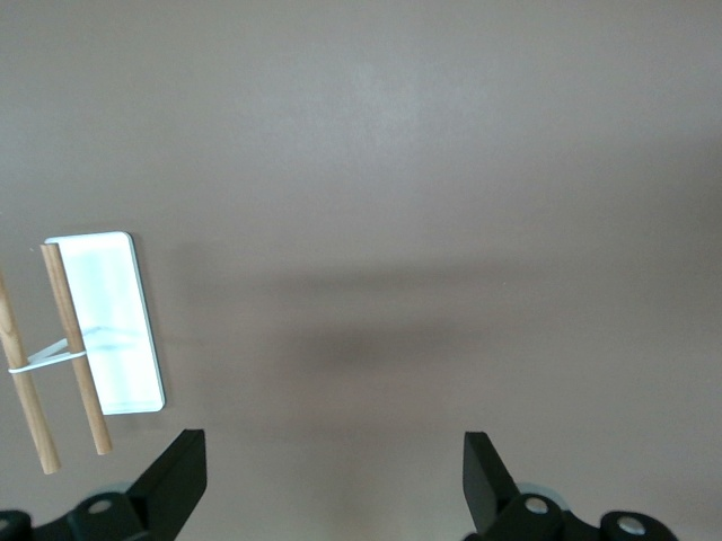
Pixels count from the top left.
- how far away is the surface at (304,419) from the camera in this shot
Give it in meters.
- 0.575m
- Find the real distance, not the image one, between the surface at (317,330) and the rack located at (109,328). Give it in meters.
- 0.266m
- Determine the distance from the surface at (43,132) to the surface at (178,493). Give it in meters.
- 0.548m
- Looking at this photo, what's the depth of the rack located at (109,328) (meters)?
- 0.554m
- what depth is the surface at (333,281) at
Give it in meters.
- 0.534m
